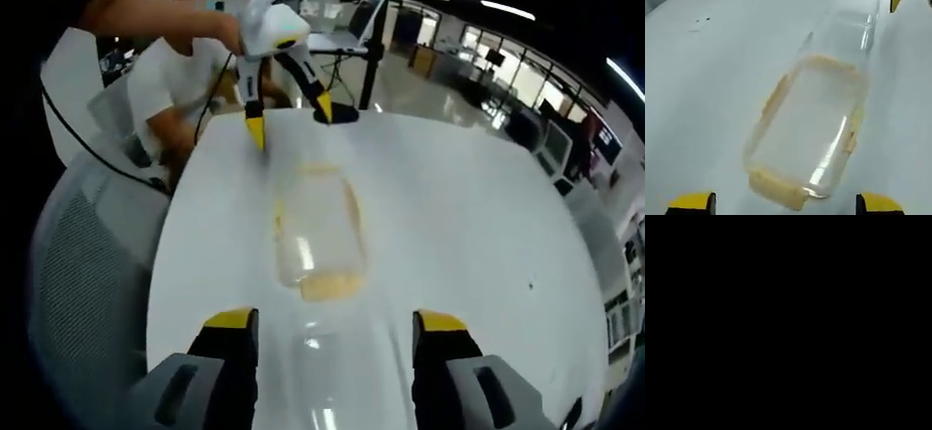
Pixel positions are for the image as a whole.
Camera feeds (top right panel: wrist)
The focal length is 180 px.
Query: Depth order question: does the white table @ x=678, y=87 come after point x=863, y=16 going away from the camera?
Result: no
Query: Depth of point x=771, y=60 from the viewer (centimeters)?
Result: about 28 cm
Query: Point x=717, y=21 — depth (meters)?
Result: about 0.39 m
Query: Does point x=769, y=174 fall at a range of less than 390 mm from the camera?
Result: yes
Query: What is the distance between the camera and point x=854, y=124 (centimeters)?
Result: about 21 cm
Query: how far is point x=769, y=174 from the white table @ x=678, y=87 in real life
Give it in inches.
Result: about 9 in
